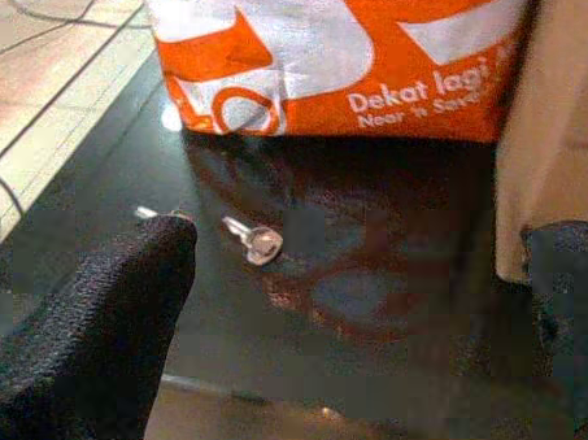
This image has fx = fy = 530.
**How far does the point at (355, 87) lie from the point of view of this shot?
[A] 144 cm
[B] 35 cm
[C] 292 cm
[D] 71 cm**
B

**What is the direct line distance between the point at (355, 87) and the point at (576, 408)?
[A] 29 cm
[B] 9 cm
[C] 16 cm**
A

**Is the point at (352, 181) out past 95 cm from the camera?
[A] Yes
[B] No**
B

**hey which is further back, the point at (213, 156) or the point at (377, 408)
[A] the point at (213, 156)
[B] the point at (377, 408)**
A

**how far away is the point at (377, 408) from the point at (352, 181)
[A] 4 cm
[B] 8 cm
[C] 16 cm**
C

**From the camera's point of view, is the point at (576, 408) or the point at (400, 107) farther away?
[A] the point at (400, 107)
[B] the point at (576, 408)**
A

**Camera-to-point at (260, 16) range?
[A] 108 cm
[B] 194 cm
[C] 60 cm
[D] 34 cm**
D

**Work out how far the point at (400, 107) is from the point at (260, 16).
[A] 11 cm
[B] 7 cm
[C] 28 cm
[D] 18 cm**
A

